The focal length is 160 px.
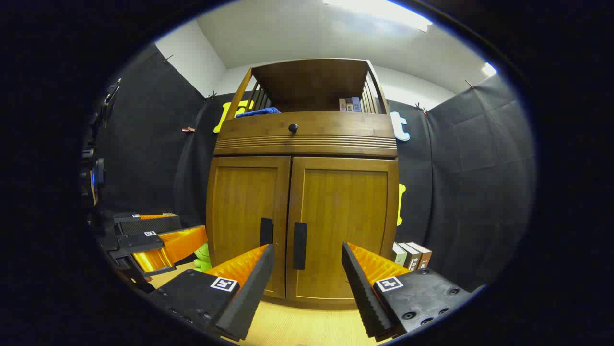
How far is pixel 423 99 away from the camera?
1.023 m

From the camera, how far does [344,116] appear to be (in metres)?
0.406

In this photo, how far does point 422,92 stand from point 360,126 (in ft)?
5.145

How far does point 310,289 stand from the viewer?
0.332 m

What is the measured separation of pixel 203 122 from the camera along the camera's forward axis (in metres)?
0.899

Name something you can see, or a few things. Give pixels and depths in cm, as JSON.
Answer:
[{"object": "round dark knob", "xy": [293, 128], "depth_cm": 39.4}]

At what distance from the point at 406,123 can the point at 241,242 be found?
4.302 ft

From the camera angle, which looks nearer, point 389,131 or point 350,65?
point 389,131

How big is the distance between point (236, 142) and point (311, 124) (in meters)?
0.239

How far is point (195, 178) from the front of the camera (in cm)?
85.5

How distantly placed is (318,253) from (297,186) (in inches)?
8.08

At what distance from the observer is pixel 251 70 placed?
1.894 feet

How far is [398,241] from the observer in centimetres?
85.4

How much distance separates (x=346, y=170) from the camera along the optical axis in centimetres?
36.9

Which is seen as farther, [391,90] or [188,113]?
[391,90]

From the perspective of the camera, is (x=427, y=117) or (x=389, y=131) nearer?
(x=389, y=131)

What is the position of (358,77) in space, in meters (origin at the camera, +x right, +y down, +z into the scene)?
(0.251, -0.561, 0.587)

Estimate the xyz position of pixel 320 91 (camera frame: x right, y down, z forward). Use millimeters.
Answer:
(70, -549, 744)
